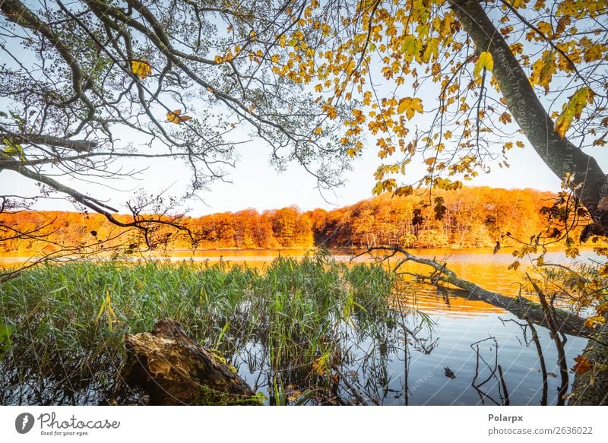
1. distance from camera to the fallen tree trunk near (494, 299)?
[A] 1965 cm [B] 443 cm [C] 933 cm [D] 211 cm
B
